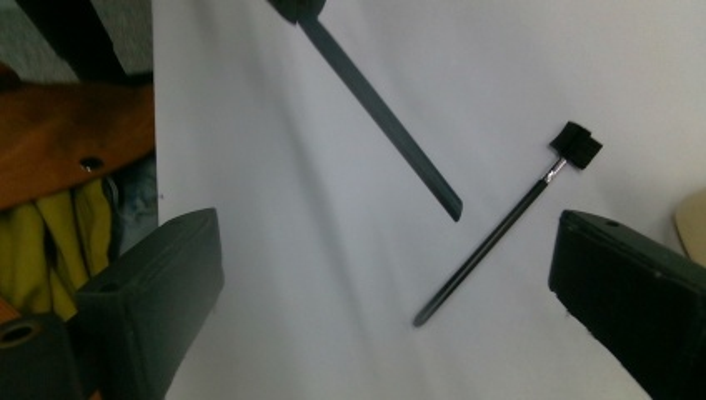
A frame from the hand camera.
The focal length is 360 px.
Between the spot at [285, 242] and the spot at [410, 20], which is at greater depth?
spot at [410, 20]
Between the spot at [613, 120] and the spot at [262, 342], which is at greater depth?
spot at [613, 120]
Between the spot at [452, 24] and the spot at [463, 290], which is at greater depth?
spot at [452, 24]
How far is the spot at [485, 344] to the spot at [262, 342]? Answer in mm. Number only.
115
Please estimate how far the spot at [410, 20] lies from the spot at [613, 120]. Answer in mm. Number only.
150
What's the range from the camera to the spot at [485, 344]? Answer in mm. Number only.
186
